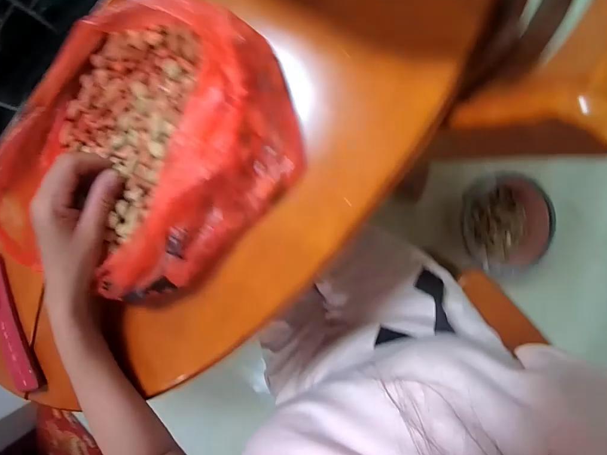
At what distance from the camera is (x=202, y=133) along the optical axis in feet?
0.765

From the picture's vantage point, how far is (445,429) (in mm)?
189

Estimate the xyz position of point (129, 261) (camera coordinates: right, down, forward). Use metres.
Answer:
(-0.136, 0.026, 0.258)

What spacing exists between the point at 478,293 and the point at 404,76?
0.444 metres

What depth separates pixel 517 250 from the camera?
785 mm

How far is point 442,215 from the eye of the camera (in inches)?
45.84

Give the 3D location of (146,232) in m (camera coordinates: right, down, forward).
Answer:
(-0.116, 0.005, 0.249)

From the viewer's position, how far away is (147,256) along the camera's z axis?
256 millimetres

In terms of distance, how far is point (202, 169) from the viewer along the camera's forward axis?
0.231 metres

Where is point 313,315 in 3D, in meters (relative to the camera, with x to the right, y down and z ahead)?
(0.012, 0.138, 0.570)

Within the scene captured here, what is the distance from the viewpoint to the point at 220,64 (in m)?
0.217

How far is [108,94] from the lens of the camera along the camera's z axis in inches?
11.08

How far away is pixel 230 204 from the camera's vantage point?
271 mm
